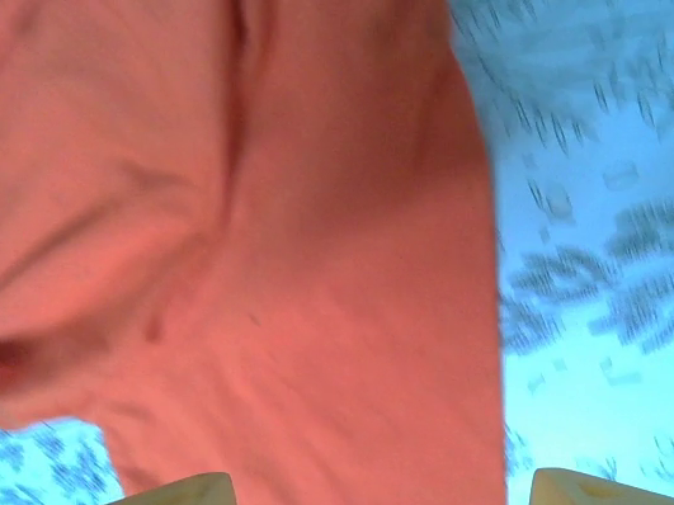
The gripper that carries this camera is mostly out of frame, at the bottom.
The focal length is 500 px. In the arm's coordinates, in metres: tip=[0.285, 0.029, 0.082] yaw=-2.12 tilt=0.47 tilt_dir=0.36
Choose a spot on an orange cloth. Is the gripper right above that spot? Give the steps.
Orange cloth: pixel (230, 227)
Where the gripper would land: (461, 383)
Gap right in the image ≈ -0.081 m
Gap up in the image ≈ 0.050 m
Image right, in the arm's axes = (cos(yaw), sin(yaw)) = (cos(-2.12), sin(-2.12)) = (-0.522, -0.853)
Image up, in the arm's axes = (-sin(yaw), cos(yaw)) = (0.853, -0.522)
Move = gap right × image right + gap up × image up = -0.081 × (-0.522, -0.853) + 0.050 × (0.853, -0.522) = (0.085, 0.043) m
New position = tip + move = (0.285, 0.029) + (0.085, 0.043) = (0.370, 0.072) m
Length of the move = √(0.085² + 0.043²) = 0.095 m
Lined up (within 0.02 m)? 0.095 ≥ 0.02, so no
